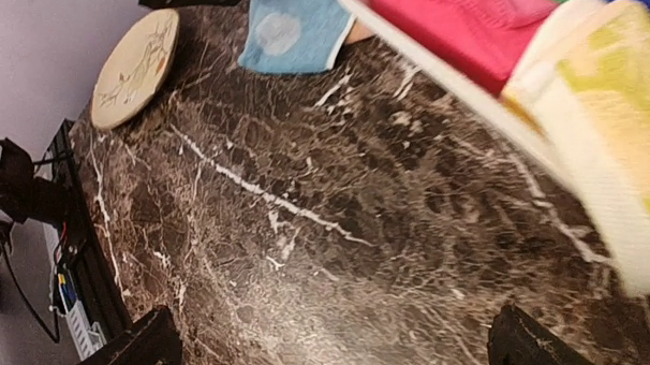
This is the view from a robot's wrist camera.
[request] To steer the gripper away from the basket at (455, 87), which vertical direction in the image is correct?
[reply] Down.
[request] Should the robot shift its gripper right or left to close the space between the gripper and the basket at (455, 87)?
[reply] Right.
